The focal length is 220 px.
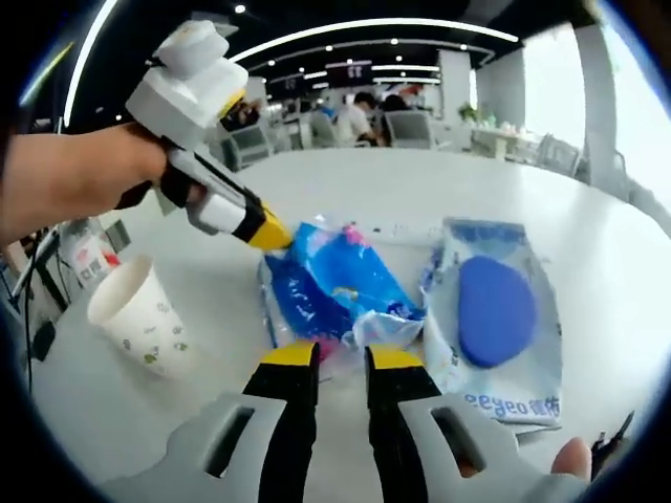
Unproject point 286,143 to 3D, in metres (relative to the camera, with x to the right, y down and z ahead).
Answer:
(-0.835, -1.624, 3.146)

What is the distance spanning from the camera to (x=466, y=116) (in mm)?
2359

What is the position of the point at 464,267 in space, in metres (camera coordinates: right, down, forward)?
(0.112, 0.019, 0.177)

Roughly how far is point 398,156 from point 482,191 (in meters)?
0.313

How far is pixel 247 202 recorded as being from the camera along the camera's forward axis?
0.475 ft

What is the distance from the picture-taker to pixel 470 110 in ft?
7.541

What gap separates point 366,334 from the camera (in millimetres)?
127

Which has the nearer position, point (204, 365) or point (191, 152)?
point (191, 152)

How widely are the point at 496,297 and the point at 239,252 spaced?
279mm

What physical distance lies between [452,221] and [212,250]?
0.302 meters

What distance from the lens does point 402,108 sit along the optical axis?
1759 mm

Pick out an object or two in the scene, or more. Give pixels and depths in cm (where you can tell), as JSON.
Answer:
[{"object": "blue tissue pack", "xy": [336, 288], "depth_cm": 16.1}, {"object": "paper cup", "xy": [131, 314]}, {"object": "blue oval lid", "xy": [493, 314], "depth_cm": 13.3}]

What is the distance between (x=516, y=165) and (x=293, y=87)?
119.30 inches

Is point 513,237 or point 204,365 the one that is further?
point 513,237

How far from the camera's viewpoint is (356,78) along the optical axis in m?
2.239

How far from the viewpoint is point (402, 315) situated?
145mm

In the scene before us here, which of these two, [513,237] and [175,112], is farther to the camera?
[513,237]

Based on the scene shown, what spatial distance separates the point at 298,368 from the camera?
0.265 ft
